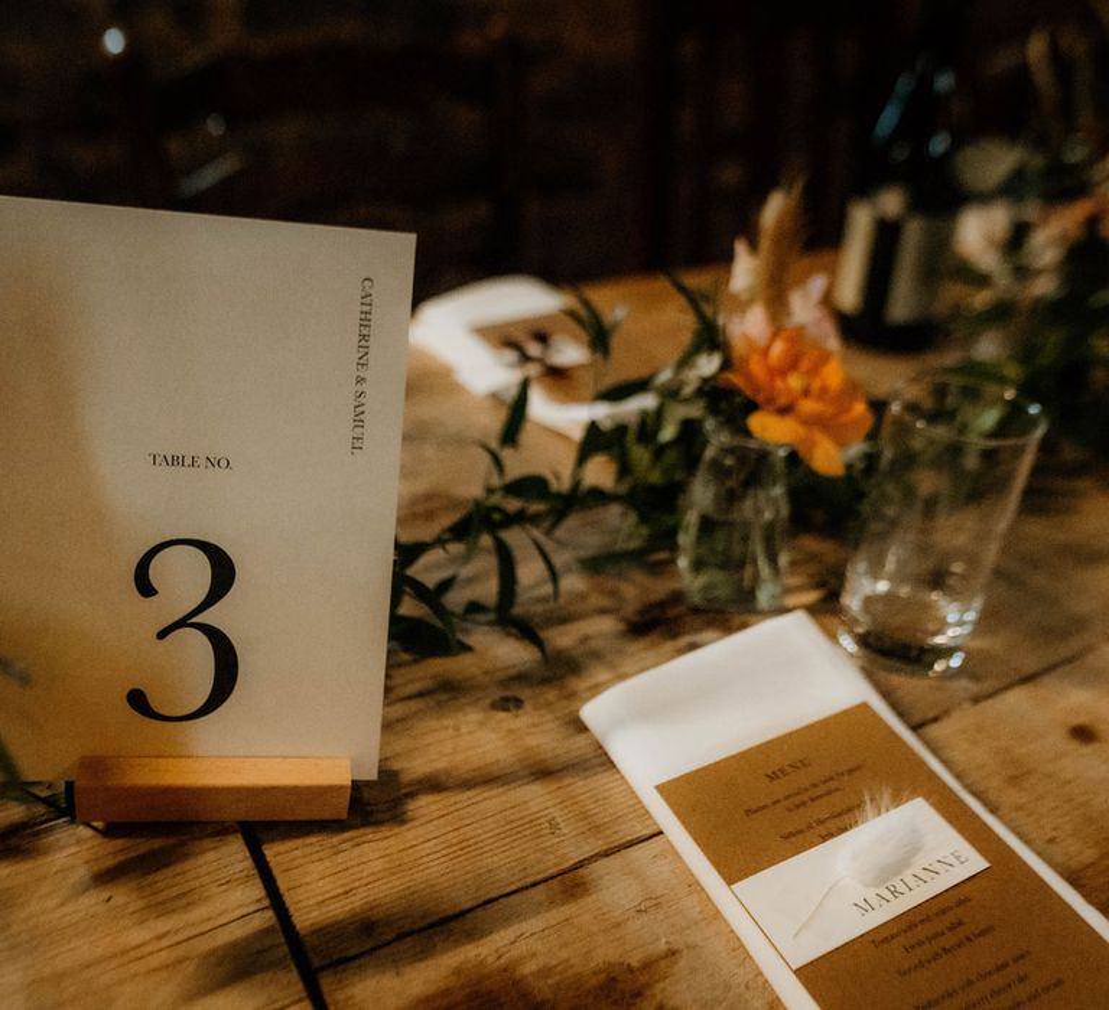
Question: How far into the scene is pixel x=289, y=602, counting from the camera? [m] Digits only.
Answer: 0.56

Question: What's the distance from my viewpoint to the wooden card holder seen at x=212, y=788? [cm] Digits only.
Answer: 56

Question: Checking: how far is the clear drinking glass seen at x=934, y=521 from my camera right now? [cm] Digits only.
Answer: 73

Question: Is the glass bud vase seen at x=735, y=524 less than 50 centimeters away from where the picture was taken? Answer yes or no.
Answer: No

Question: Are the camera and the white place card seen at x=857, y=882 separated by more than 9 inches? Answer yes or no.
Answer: Yes

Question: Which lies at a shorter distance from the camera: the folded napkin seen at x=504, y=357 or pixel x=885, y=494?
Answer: pixel x=885, y=494

